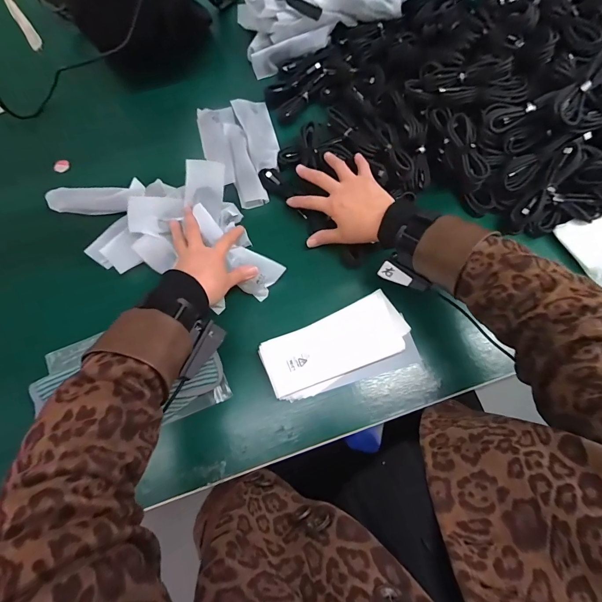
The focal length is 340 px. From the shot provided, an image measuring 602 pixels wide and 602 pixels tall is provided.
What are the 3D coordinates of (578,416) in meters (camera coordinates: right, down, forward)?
(0.212, 0.088, 0.257)

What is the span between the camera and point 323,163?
512mm

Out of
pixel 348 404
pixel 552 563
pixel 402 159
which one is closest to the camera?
pixel 552 563

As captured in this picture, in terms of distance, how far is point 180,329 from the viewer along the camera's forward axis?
1.063 ft

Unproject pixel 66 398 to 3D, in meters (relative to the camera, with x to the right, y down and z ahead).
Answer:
(-0.183, 0.076, 0.262)

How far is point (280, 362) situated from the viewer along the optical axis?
42.3cm

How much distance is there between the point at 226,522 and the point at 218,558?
50mm

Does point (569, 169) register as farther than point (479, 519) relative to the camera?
Yes

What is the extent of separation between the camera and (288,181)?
1.710 feet

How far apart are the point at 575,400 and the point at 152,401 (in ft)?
1.11

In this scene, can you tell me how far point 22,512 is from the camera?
0.649 feet

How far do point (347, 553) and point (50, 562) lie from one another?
6.78 inches

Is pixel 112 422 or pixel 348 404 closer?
pixel 112 422

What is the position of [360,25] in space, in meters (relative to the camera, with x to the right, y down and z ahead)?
(0.106, -0.495, 0.605)

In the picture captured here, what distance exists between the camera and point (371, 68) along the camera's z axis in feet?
1.74

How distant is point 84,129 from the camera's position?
705mm

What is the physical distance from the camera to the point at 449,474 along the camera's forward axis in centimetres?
26.5

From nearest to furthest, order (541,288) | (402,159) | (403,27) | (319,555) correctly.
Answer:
(319,555) < (541,288) < (402,159) < (403,27)

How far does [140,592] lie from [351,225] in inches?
15.60

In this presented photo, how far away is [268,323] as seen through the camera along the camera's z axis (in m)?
0.52

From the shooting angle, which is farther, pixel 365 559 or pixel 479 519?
pixel 479 519

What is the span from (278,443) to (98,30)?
0.70 metres

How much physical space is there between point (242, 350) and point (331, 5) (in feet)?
1.97
